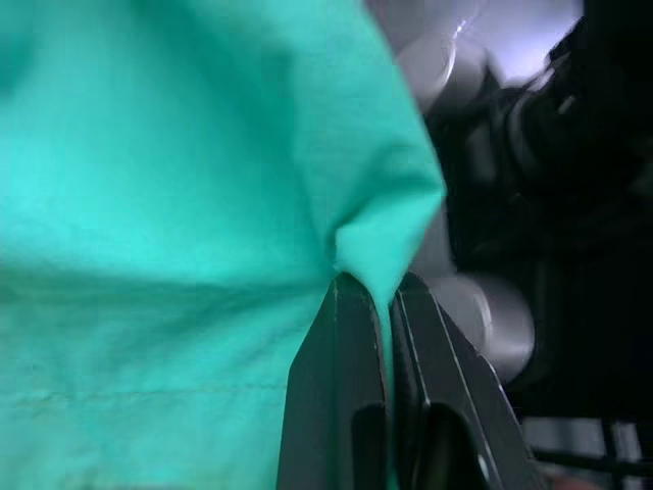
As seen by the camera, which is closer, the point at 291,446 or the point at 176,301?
the point at 291,446

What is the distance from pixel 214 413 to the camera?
0.09m

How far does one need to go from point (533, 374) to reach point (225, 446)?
287 millimetres

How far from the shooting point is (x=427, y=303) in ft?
0.24

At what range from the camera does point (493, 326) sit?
0.962ft

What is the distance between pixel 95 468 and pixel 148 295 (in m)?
0.04

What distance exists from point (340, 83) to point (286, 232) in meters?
0.04

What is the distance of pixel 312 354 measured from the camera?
0.07 m

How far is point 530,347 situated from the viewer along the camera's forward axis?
0.30m

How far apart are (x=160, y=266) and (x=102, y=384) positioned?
1.17 inches

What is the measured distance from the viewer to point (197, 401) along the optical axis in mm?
92

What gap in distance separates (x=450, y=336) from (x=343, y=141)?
0.132 ft

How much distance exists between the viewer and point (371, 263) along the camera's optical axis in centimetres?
7.8

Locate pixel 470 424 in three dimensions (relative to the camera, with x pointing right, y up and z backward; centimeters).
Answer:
(2.1, -2.6, -5.7)

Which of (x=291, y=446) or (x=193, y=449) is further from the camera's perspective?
(x=193, y=449)

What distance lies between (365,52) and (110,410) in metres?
0.09

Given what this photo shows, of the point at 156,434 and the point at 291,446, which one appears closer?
the point at 291,446

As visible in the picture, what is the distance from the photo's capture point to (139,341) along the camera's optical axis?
91mm

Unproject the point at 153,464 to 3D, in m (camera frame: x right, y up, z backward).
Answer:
(-0.038, -0.049, -0.088)

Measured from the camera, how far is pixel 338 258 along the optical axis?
7.9 centimetres

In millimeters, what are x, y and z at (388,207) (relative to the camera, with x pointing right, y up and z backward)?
(12, 7, -79)
